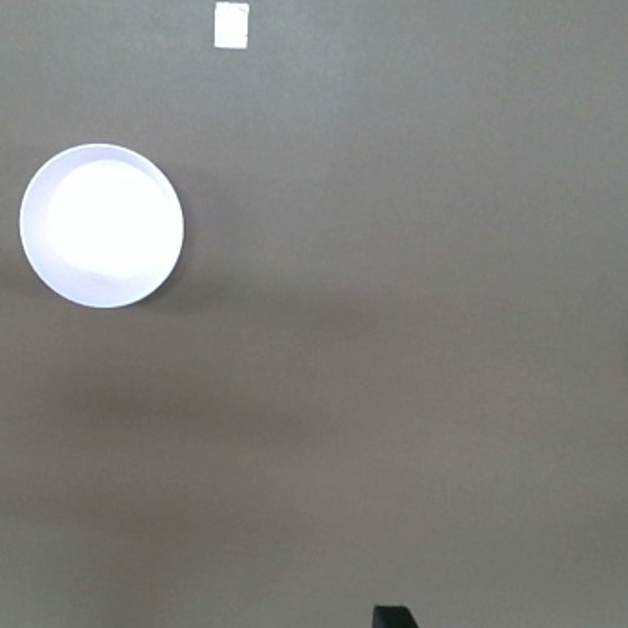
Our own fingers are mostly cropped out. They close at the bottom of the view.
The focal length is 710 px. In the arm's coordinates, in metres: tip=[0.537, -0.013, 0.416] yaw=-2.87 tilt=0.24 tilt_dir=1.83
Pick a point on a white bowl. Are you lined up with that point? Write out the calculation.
White bowl: at (102, 226)
Spot straight below the gripper: (198, 257)
Offset right in the picture ≈ -0.074 m
Offset up in the picture ≈ 0.027 m
Picture right, in the arm's axes = (cos(yaw), sin(yaw)) = (cos(-2.87), sin(-2.87)) = (-0.963, -0.268)
Picture up, in the arm's axes = (-sin(yaw), cos(yaw)) = (0.268, -0.963)
Move = offset right * picture right + offset up * picture up = -0.074 * (-0.963, -0.268) + 0.027 * (0.268, -0.963) = (0.078, -0.006) m
Target = tip + move = (0.537, -0.013) + (0.078, -0.006) = (0.615, -0.019) m
Distance to move = sqrt(0.078^2 + (-0.006)^2) = 0.078 m
Lined up (within 0.02 m)? 0.078 >= 0.02, so no
